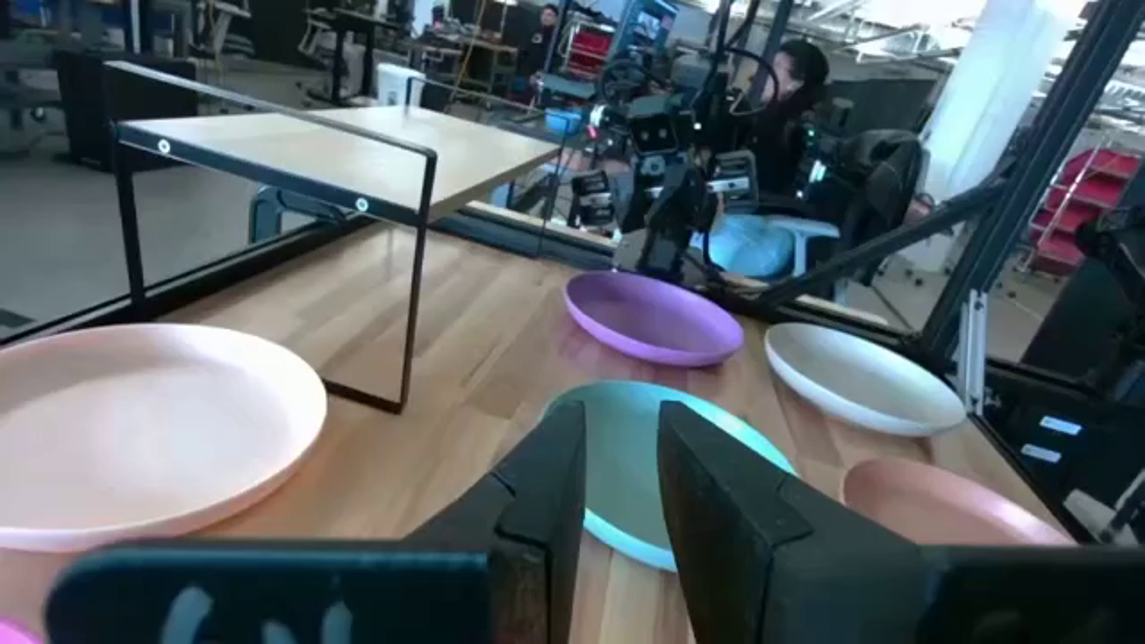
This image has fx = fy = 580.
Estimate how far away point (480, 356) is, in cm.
49.6
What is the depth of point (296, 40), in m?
4.60
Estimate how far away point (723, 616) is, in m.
0.07
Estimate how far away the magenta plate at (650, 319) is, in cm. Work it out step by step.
Actual size ≈ 18.7 cm
Edge pixels: (566, 292), (736, 348)
Size in pixels = √((736 - 566)² + (348 - 292)²) = 179 px
Distance = focal length · actual size / size in pixels = 580 · 18.7 / 179 = 60.6 cm
